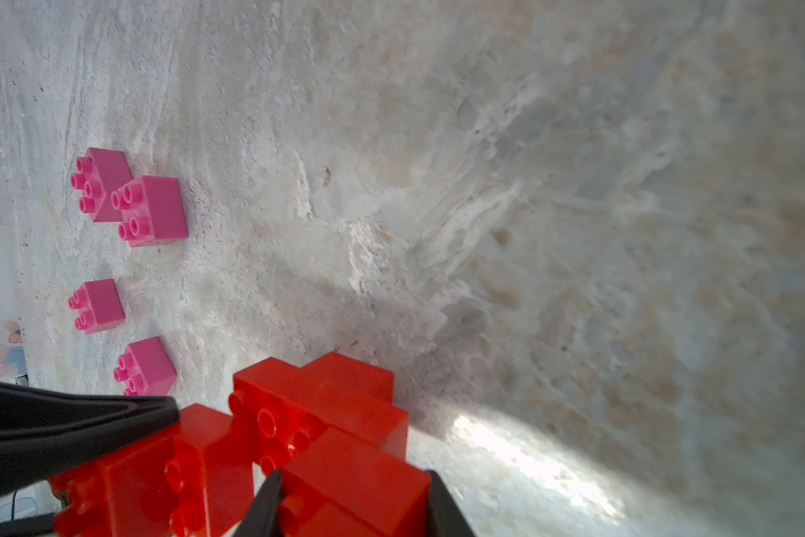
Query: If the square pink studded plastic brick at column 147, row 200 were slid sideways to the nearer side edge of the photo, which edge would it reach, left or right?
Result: left
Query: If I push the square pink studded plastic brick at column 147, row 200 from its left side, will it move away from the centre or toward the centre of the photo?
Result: toward the centre
